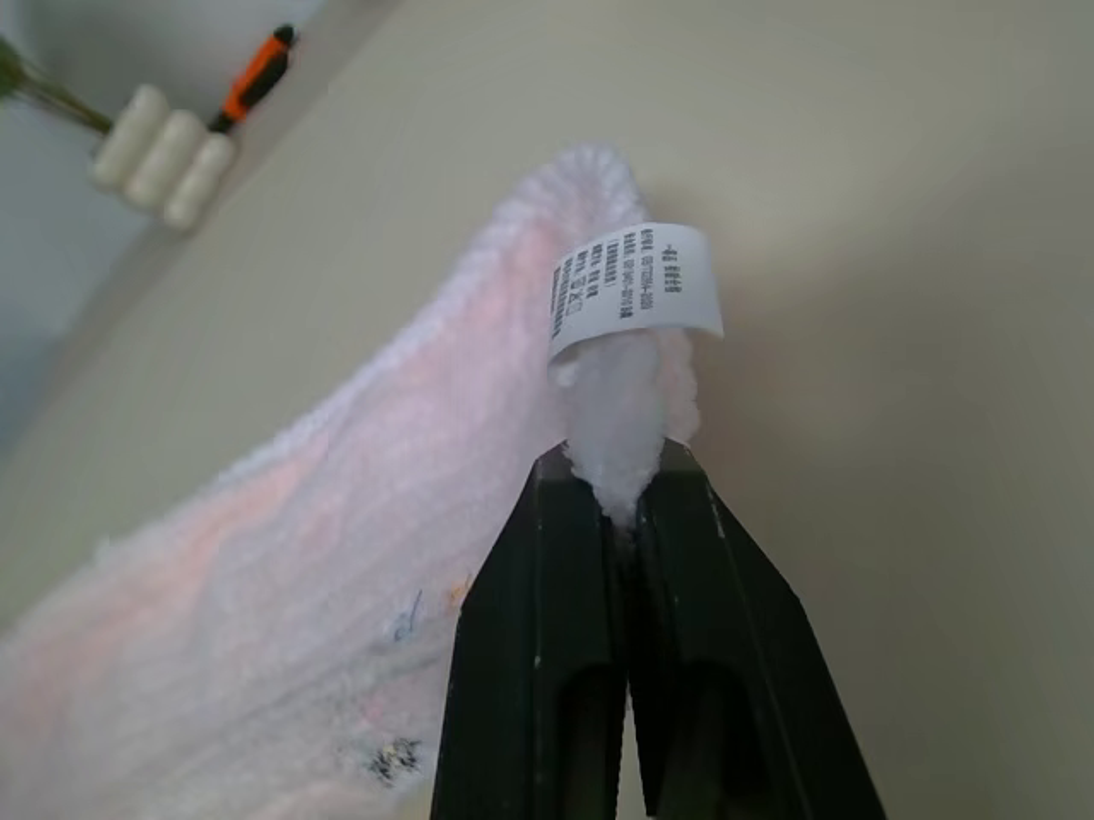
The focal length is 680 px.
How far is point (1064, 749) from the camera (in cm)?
8.3
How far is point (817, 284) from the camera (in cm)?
13.3
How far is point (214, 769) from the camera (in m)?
0.155
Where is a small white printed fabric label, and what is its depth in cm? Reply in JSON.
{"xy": [636, 289], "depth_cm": 9.2}
